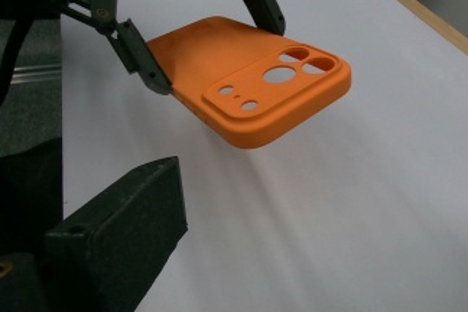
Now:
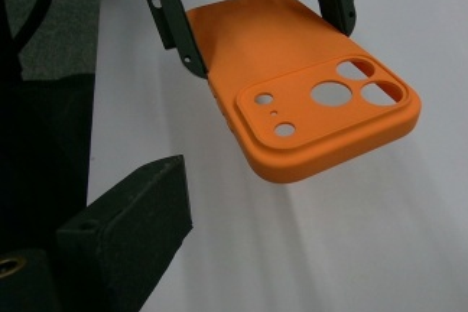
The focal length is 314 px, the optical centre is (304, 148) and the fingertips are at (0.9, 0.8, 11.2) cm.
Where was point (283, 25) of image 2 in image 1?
[227, 39]
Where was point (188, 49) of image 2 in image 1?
[151, 66]
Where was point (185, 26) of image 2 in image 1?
[145, 48]
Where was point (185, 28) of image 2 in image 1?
[145, 49]
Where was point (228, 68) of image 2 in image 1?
[190, 77]
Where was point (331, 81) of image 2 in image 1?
[277, 67]
